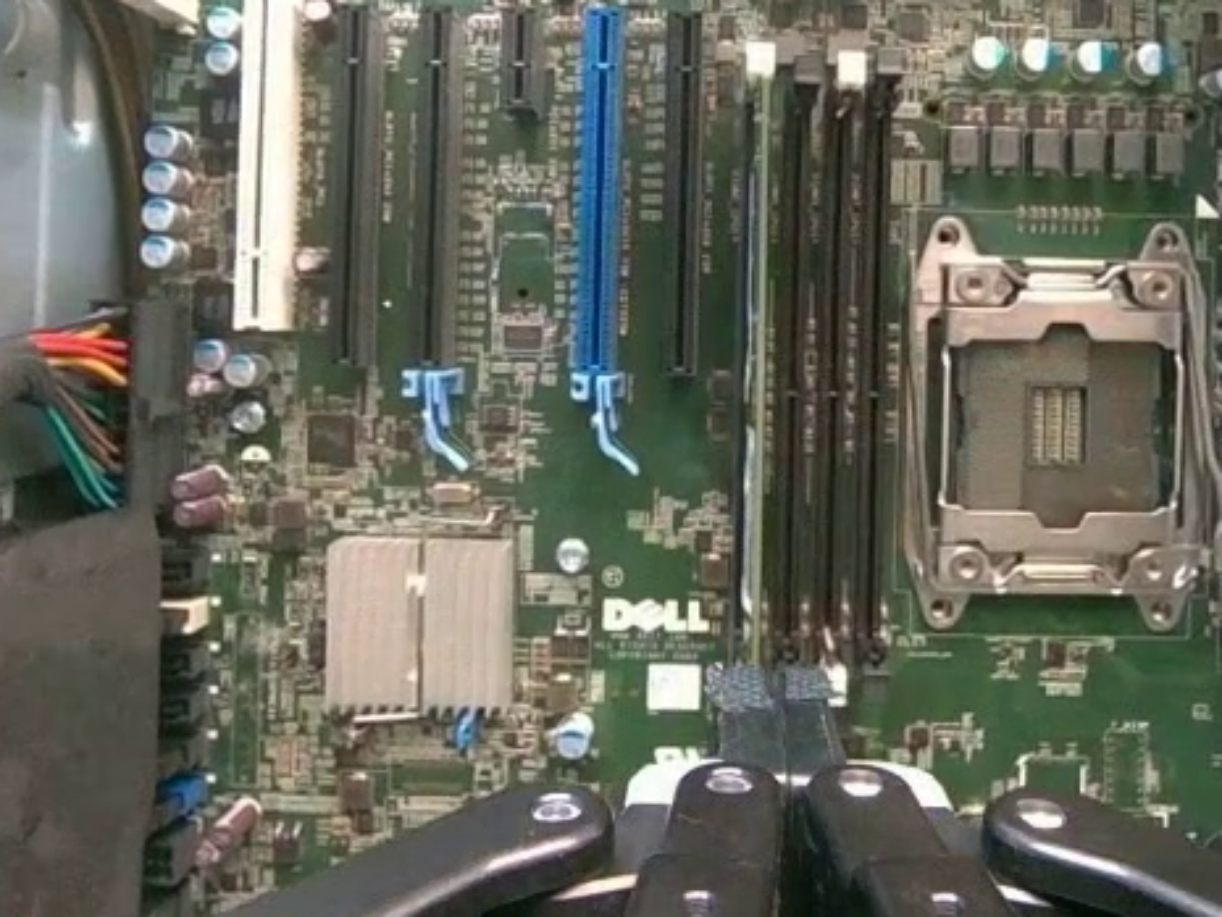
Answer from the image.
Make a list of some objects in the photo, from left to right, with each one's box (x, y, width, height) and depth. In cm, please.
1. black PCIe slot: [331, 5, 53, 363]; 25.3 cm
2. black PCIe slot: [413, 8, 50, 360]; 25.3 cm
3. black RAM slot: [499, 8, 45, 113]; 25.4 cm
4. blue PCIe slot: [570, 5, 69, 471]; 25.2 cm
5. black PCIe slot: [665, 13, 39, 365]; 25.7 cm
6. black PCIe slot: [773, 71, 47, 586]; 26.1 cm
7. black PCIe slot: [809, 92, 50, 565]; 25.9 cm
8. black PCIe slot: [849, 79, 47, 586]; 26.1 cm

